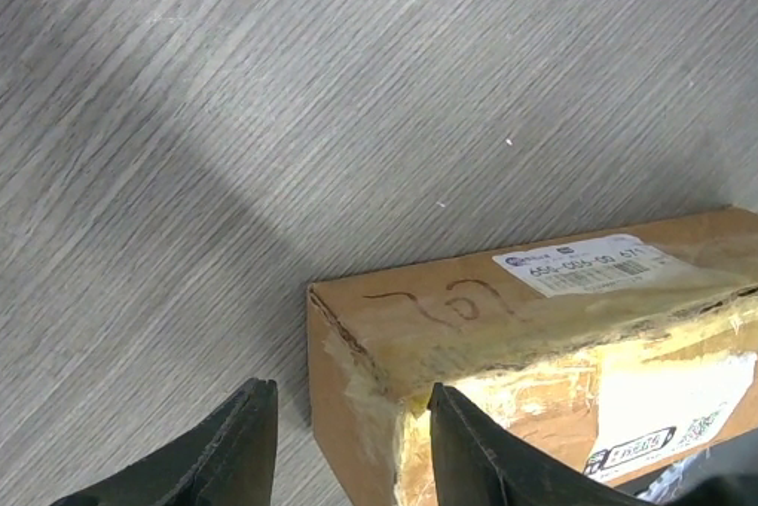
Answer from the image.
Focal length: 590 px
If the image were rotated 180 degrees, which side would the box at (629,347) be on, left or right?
Left.
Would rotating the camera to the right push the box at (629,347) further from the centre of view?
No.
